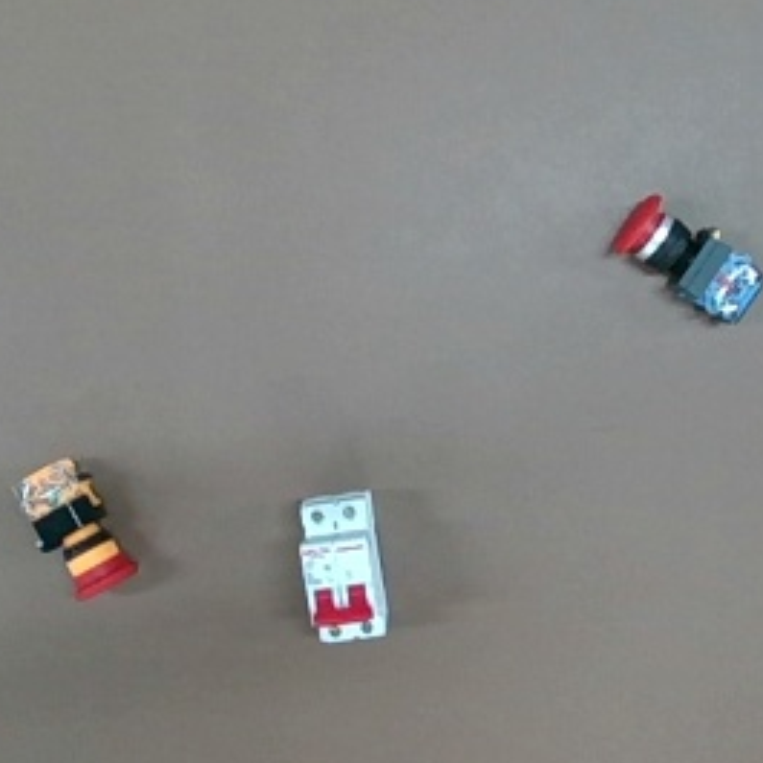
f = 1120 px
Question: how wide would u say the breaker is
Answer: ~4.2 centimetres.

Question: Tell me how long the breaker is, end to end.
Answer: ~7.7 centimetres.

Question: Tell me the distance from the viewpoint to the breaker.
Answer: ~58.3 centimetres.

